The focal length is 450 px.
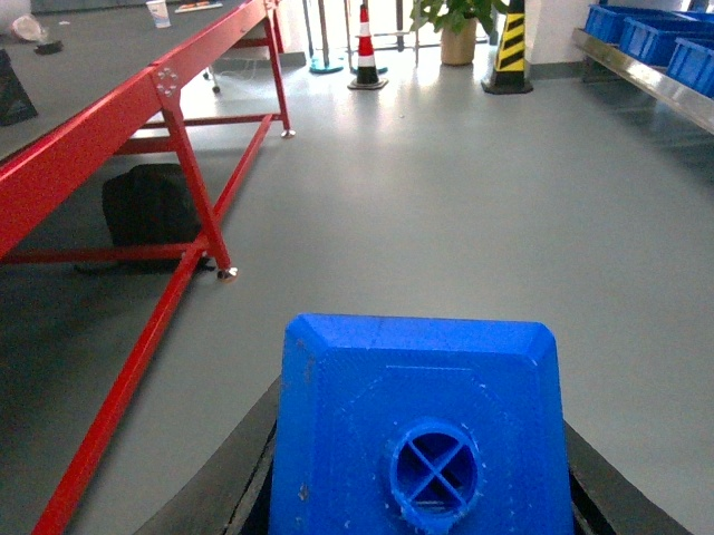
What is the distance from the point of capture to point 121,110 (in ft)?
3.583

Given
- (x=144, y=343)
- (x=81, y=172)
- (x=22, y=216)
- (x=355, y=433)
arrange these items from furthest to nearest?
(x=144, y=343), (x=81, y=172), (x=22, y=216), (x=355, y=433)

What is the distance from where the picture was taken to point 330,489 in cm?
6.2

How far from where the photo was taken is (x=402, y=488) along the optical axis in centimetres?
6.2

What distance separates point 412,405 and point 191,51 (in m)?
1.718

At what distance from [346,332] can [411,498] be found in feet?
0.081

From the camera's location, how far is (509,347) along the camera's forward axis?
6.7 cm

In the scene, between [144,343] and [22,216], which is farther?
[144,343]

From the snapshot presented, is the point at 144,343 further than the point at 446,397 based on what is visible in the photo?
Yes

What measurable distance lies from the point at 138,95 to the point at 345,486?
135.4 cm

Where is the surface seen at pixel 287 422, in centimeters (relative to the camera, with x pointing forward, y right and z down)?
(6.6, -1.2, 2.1)

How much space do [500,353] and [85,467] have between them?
4.190 ft

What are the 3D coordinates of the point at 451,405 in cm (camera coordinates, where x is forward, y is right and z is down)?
(6.5, 1.2, 1.8)

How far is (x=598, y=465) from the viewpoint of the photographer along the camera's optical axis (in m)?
0.071

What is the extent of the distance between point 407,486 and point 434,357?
18mm

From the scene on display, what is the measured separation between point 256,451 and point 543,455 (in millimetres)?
43

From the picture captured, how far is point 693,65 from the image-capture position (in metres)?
2.120

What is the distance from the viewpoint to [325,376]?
6.4 centimetres

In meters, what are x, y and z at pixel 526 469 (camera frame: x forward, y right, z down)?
(0.063, 0.022, 0.027)

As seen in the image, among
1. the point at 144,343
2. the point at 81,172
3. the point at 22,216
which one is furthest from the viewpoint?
the point at 144,343

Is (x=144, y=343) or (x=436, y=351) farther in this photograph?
(x=144, y=343)

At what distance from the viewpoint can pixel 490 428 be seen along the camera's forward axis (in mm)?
64

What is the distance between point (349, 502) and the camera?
0.204ft
